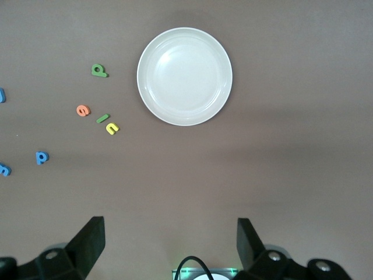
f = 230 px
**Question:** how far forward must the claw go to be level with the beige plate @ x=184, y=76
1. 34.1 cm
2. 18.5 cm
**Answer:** 1

